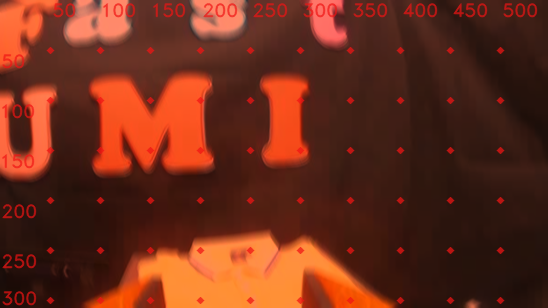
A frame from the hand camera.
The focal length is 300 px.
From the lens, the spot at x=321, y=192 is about 104 cm away.
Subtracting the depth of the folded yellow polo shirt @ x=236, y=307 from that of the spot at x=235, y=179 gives 54 cm.
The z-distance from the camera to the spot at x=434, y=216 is 108 cm.
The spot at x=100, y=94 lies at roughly 78 cm from the camera.
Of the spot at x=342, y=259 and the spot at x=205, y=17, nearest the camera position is the spot at x=205, y=17.
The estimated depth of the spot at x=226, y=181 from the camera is 92 cm.
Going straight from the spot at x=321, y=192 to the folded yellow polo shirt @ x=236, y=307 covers 69 cm.
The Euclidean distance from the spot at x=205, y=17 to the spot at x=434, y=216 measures 125 cm.
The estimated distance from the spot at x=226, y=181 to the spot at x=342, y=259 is 59 cm.
